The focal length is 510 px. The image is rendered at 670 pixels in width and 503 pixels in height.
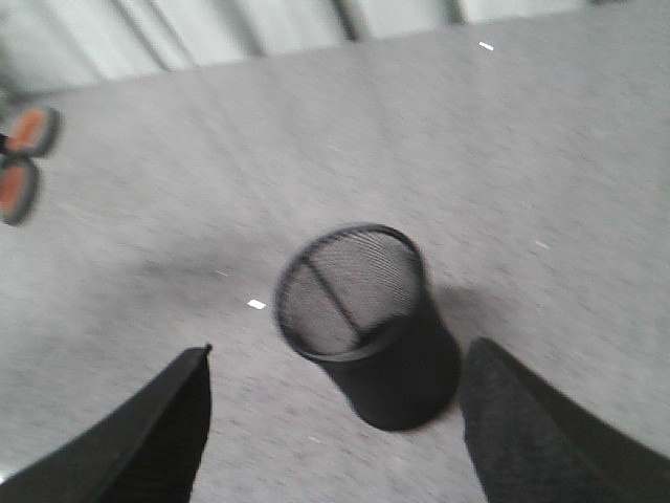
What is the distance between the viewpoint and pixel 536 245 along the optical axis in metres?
0.363

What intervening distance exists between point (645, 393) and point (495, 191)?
185 millimetres

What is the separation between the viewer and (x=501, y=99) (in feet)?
1.587

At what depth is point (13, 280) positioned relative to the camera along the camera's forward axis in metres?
0.604

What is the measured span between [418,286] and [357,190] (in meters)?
0.231

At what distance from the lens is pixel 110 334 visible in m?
0.475

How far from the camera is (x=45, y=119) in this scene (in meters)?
0.347

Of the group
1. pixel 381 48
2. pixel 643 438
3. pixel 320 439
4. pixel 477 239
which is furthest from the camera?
pixel 381 48

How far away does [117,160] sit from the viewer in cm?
70.6

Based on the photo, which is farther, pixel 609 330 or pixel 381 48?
pixel 381 48

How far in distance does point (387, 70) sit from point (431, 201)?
0.762 feet

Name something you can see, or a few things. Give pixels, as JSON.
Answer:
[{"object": "bucket", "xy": [366, 320]}]

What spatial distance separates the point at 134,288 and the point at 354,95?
1.036ft

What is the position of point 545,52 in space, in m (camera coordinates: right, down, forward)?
(0.201, -0.182, 0.502)

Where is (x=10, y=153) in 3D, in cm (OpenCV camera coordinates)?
(-22.0, -5.8, 34.8)

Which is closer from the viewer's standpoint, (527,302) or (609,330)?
(609,330)

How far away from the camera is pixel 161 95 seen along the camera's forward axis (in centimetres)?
79.0

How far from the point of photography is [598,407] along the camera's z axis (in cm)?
28.1
